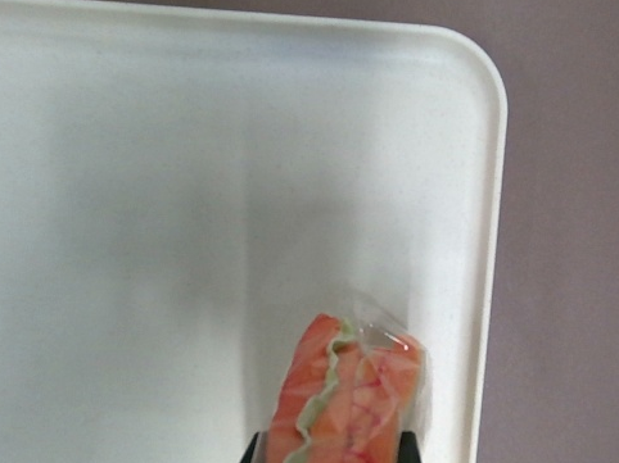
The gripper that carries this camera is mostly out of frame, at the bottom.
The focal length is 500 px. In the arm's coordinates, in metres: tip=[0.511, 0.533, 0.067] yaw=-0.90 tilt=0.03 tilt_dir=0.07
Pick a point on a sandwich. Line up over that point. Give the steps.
Sandwich: at (339, 450)
Going straight down, the gripper lands at: (338, 453)
Error right in the picture ≈ 0.001 m
Error up in the picture ≈ 0.009 m
Picture right, in the arm's axes = (cos(yaw), sin(yaw)) = (cos(-0.90), sin(-0.90)) = (0.622, -0.783)
Picture up, in the arm's axes = (-sin(yaw), cos(yaw)) = (0.783, 0.622)
Move = error right × picture right + error up × picture up = 0.001 × (0.622, -0.783) + 0.009 × (0.783, 0.622) = (0.008, 0.005) m
Target = tip + move = (0.511, 0.533) + (0.008, 0.005) = (0.519, 0.538) m
Length of the move = √(0.008² + 0.005²) = 0.009 m
Lined up before moving (within 0.02 m)? 0.009 < 0.02, so yes
